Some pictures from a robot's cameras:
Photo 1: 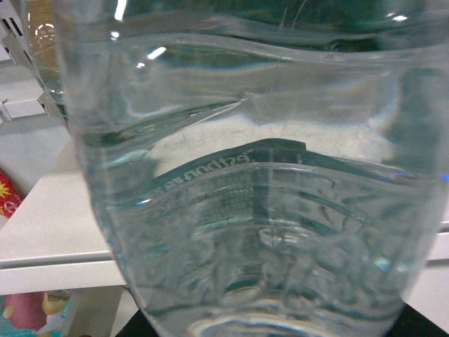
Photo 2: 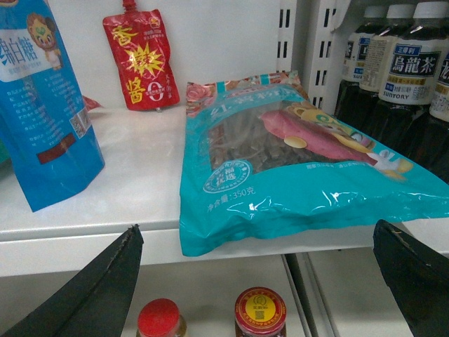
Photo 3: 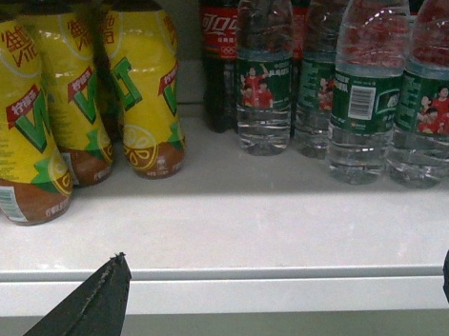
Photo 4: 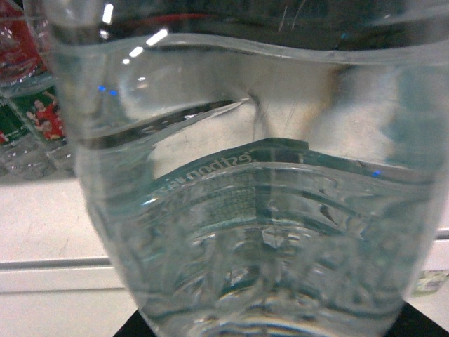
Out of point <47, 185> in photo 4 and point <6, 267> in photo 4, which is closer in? Point <6, 267> in photo 4.
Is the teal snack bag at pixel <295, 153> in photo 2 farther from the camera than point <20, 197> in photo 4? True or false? False.
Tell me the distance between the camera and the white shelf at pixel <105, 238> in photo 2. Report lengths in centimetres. 22.4 cm.
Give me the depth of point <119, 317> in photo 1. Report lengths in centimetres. 51.8 cm.
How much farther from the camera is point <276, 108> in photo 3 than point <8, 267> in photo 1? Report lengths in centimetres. 16.5 cm.
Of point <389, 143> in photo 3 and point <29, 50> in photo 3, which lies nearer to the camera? Point <29, 50> in photo 3.
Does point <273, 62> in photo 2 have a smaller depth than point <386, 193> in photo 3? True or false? False.
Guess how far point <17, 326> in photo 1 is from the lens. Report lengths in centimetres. 43.0 cm.
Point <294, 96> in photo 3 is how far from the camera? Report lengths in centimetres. 45.9 cm.
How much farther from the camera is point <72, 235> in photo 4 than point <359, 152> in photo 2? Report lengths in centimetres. 4.8 cm.
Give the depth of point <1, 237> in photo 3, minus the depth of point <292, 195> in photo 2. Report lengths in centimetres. 14.4 cm.
